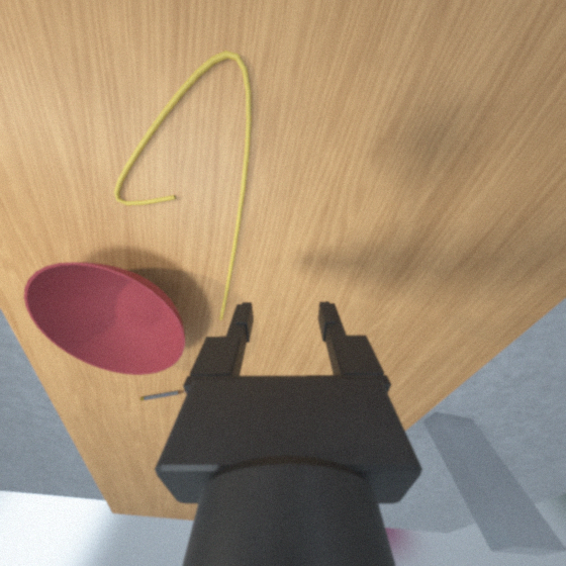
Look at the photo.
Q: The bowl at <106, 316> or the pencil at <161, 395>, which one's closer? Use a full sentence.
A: Weighing the pencil at <161, 395> against the bowl at <106, 316> for camera distance, the nearer is the bowl.
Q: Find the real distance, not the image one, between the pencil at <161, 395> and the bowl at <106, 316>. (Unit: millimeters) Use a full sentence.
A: The direct distance between the pencil at <161, 395> and the bowl at <106, 316> works out to 203 mm.
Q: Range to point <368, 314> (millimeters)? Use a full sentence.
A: The distance between the lens and point <368, 314> is 303 mm.
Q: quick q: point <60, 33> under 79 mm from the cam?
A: No.
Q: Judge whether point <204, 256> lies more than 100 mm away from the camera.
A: Yes.
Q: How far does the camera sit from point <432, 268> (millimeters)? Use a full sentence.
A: Point <432, 268> sits 263 mm from the camera.
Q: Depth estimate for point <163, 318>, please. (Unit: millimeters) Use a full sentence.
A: In this image, the depth of point <163, 318> is roughly 306 mm.
